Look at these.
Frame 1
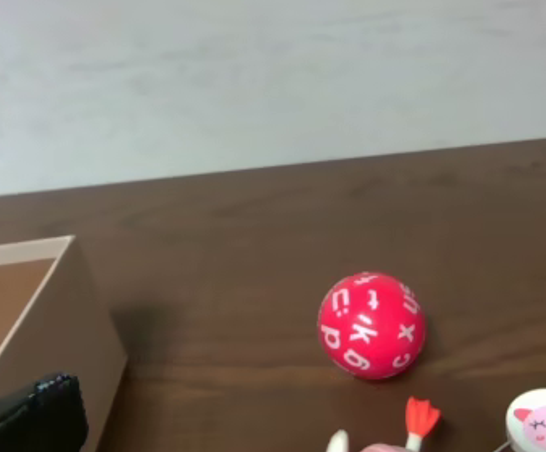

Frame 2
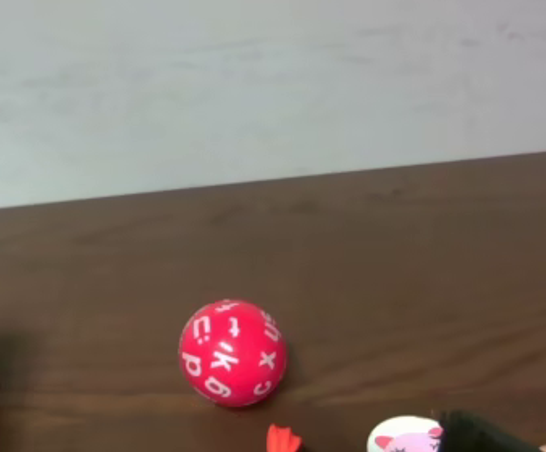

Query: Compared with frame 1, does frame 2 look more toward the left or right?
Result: right
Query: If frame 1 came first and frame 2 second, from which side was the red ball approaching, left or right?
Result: right
